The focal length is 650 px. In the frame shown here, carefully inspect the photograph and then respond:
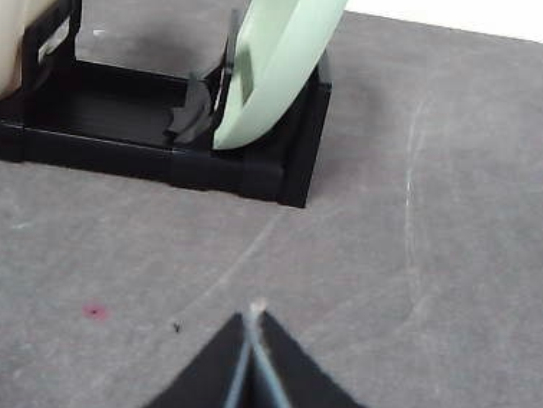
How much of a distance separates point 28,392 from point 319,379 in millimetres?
182

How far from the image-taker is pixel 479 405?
0.922 ft

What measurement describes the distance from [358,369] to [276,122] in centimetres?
15.3

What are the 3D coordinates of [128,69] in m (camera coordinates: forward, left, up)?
(0.459, 0.102, 0.096)

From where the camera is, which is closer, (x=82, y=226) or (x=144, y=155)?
(x=82, y=226)

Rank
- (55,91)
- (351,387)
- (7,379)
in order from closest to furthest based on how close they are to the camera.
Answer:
(7,379) → (351,387) → (55,91)

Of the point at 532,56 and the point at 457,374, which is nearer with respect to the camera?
the point at 457,374

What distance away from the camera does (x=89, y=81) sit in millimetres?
462

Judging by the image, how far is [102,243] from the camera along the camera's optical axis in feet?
1.07

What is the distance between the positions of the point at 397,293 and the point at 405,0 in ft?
1.65

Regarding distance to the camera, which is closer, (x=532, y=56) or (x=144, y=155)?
(x=144, y=155)

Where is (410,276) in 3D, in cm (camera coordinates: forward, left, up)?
(34.9, -7.4, -3.9)

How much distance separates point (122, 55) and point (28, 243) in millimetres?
258

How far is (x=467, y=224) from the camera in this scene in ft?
1.32

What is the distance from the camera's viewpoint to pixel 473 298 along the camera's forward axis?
0.34 metres

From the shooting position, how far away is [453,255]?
373 mm

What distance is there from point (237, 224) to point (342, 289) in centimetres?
7.1

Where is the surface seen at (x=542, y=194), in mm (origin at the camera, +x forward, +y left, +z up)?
(452, -186, 6)

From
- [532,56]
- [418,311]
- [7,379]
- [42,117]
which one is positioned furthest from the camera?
[532,56]

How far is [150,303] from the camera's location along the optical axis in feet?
0.97

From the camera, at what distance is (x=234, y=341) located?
0.11 meters

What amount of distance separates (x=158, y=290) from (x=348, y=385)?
0.10 meters

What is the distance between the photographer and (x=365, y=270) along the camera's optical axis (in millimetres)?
346
